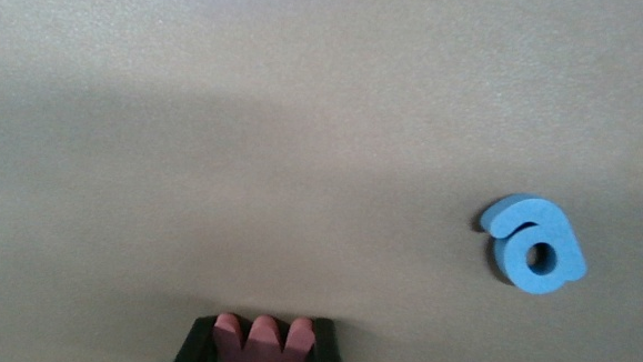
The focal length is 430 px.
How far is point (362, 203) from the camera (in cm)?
14.6
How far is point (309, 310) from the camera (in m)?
0.15
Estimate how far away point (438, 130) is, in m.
0.14
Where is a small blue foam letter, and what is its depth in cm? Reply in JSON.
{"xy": [523, 220], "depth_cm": 13.7}
